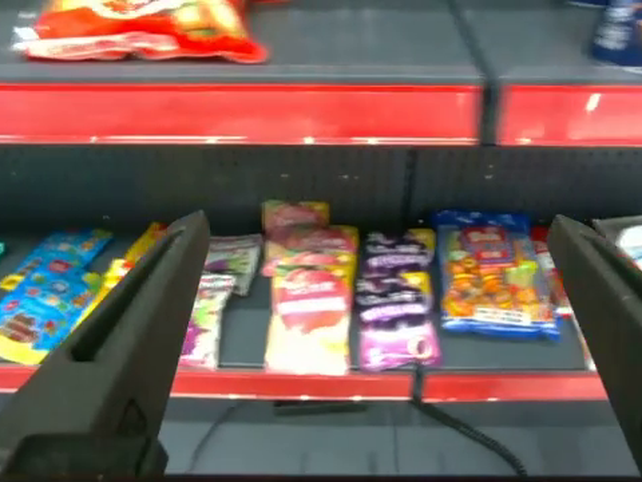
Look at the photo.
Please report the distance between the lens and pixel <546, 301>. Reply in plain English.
The camera sees pixel <546, 301> at a depth of 63.3 centimeters.
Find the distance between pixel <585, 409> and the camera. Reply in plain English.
The distance between the camera and pixel <585, 409> comes out to 93.4 centimeters.
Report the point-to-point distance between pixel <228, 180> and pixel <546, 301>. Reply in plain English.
Pixel <228, 180> and pixel <546, 301> sit about 54.0 centimeters from each other.
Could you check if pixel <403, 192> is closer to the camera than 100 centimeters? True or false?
true
